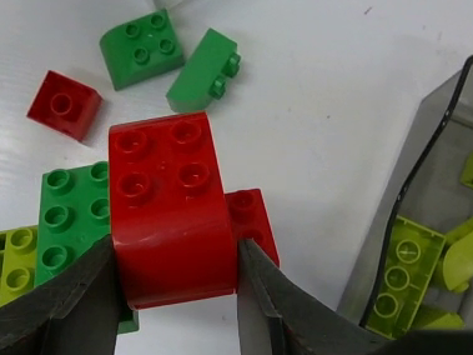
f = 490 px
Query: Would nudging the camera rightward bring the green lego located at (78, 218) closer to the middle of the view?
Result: no
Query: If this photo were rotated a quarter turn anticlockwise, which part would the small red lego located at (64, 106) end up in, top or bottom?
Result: bottom
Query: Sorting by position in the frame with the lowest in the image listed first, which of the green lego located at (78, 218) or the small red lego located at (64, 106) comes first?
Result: the green lego
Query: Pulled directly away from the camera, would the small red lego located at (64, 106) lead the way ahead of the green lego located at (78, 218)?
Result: yes
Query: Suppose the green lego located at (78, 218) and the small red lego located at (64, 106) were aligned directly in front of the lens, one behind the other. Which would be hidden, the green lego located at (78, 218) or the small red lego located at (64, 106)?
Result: the small red lego
